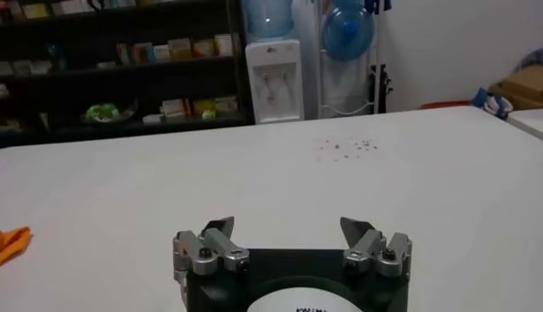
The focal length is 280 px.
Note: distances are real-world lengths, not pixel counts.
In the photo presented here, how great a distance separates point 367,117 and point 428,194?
30.5 centimetres

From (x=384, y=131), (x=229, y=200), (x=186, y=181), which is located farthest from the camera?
(x=384, y=131)

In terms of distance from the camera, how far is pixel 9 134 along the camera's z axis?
6.565 ft

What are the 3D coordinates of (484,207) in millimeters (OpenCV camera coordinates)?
(260, 62, 340)

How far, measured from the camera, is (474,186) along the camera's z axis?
37.7cm

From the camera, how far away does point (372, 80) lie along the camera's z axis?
179.6 cm

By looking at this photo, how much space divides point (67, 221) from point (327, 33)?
1404mm

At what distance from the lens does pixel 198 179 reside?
0.479 meters

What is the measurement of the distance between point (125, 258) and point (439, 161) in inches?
18.62

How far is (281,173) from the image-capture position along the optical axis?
46.6 centimetres

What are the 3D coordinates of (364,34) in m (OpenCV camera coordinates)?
(0.446, -0.611, 1.375)

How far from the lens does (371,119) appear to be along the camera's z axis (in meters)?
0.625

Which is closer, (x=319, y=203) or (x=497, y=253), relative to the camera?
(x=497, y=253)

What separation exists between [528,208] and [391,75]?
68.66 inches

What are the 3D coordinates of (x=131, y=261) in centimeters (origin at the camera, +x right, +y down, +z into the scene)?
(-17.0, 12.4, 32.7)

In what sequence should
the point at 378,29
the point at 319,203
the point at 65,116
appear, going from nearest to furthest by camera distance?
the point at 319,203 < the point at 378,29 < the point at 65,116

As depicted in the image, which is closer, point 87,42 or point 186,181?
point 186,181

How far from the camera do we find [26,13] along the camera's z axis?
1.699 meters

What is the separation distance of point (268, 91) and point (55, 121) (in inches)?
63.54

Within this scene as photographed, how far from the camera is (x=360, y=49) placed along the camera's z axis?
1443 mm

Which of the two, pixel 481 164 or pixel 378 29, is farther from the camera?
pixel 378 29

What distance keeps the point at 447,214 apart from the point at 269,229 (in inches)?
8.60

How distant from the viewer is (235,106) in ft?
6.275
